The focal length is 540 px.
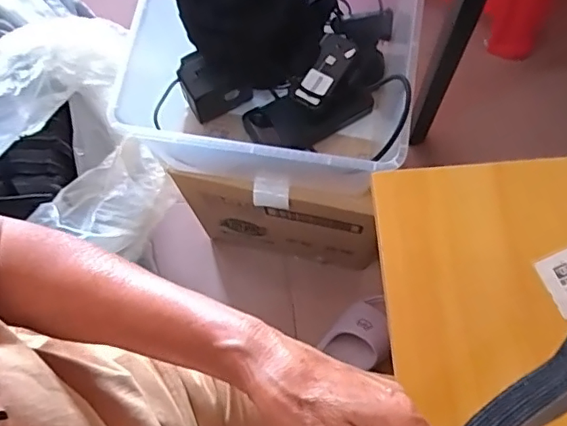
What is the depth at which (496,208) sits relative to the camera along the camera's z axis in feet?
1.40

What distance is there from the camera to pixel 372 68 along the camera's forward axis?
0.73m

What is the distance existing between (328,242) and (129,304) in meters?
0.54

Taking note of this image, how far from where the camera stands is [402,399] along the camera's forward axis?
261 mm

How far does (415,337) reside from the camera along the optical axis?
41.5 centimetres

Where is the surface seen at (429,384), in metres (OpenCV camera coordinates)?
(0.113, 0.132, 0.403)

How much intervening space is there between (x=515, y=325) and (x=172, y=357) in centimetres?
26.2

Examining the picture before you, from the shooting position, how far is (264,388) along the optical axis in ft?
0.85

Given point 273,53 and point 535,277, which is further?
point 273,53

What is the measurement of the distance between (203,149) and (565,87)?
0.75 metres

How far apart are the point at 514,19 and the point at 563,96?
6.60 inches

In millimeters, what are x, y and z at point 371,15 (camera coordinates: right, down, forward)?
(113, -250, 698)

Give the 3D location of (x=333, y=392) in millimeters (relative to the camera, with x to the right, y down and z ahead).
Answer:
(25, 86, 255)

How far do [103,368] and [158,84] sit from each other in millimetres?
371

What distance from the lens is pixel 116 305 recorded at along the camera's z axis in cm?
31.0

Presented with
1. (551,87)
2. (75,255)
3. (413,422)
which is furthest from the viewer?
(551,87)

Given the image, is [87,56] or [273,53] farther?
[87,56]

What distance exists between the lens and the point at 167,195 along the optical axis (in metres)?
0.83

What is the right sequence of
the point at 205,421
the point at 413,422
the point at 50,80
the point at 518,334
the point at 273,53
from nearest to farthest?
1. the point at 413,422
2. the point at 518,334
3. the point at 205,421
4. the point at 273,53
5. the point at 50,80

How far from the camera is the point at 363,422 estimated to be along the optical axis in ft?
0.82

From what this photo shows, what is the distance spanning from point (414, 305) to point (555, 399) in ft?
0.52

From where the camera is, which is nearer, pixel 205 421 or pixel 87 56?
pixel 205 421

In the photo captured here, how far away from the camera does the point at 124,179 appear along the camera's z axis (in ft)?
2.38
